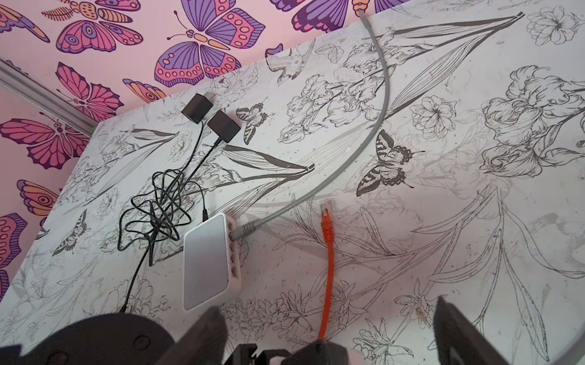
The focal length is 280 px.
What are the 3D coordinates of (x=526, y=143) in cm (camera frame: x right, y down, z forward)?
(24.0, -3.7, 26.3)

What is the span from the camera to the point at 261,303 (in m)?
0.34

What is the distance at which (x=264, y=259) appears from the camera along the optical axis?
14.44 inches

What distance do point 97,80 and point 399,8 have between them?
69.6cm

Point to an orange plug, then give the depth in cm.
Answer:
[328,226], 33.0 cm

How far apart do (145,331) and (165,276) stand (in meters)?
0.32

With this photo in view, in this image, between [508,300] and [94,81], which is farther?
[94,81]

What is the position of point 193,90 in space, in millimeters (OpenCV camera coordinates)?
(-218, -195, 660)

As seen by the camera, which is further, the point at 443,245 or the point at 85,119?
the point at 85,119

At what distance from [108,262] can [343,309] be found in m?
0.41

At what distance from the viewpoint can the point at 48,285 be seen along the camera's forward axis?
0.57 meters

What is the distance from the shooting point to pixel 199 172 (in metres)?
0.51

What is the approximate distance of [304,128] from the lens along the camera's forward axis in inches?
17.07

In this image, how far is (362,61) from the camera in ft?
1.43

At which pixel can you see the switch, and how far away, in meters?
(211, 263), 0.377 meters

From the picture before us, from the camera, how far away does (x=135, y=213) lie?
21.54 inches

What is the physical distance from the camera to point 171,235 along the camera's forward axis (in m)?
0.47

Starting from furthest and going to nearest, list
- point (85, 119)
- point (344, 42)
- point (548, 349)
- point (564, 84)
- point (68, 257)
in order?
point (85, 119), point (68, 257), point (344, 42), point (564, 84), point (548, 349)

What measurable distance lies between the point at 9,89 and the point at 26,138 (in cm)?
10.9
